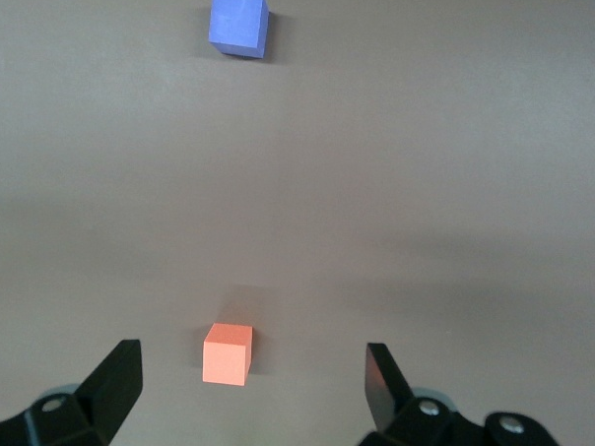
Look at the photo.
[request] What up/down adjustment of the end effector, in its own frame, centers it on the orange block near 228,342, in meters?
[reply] down: 0.169m
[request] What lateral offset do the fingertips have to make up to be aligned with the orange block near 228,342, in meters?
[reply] left: 0.063m
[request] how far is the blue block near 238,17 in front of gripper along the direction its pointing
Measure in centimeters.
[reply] approx. 31.2cm
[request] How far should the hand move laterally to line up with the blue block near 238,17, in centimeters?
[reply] left: 3.7cm
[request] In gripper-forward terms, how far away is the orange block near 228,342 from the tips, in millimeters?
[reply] approx. 360mm
